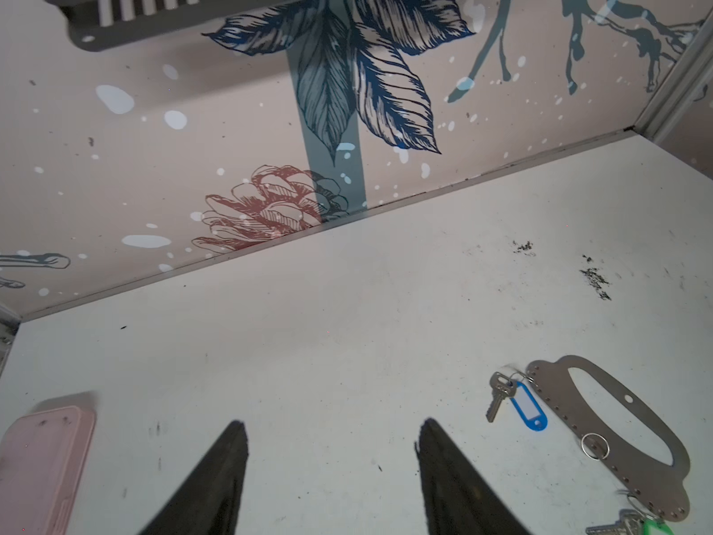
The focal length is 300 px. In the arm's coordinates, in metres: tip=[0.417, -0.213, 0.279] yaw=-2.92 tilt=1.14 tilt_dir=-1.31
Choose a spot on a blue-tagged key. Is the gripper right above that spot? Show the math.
Blue-tagged key: pixel (527, 407)
Where the gripper would land: (358, 490)
Gap right in the image ≈ 0.188 m
Gap up in the image ≈ 0.067 m
Image right, in the arm's axes = (cos(yaw), sin(yaw)) = (cos(-2.92), sin(-2.92)) = (-0.976, -0.220)
Image up, in the arm's axes = (-sin(yaw), cos(yaw)) = (0.220, -0.976)
Move = gap right × image right + gap up × image up = 0.188 × (-0.976, -0.220) + 0.067 × (0.220, -0.976) = (-0.169, -0.107) m
Target = tip + move = (0.417, -0.213) + (-0.169, -0.107) = (0.248, -0.320) m
Length of the move = √((-0.169)² + (-0.107)²) = 0.200 m
Lined up (within 0.02 m)? 0.200 ≥ 0.02, so no
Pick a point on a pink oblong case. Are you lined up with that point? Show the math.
Pink oblong case: pixel (25, 498)
Where the gripper would land: (358, 490)
Gap right in the image ≈ -0.342 m
Gap up in the image ≈ -0.005 m
Image right, in the arm's axes = (cos(yaw), sin(yaw)) = (cos(-2.92), sin(-2.92)) = (-0.976, -0.220)
Image up, in the arm's axes = (-sin(yaw), cos(yaw)) = (0.220, -0.976)
Move = gap right × image right + gap up × image up = -0.342 × (-0.976, -0.220) + (-0.005) × (0.220, -0.976) = (0.333, 0.080) m
Target = tip + move = (0.417, -0.213) + (0.333, 0.080) = (0.750, -0.133) m
Length of the move = √(0.333² + 0.080²) = 0.342 m
Lined up (within 0.02 m)? 0.342 ≥ 0.02, so no
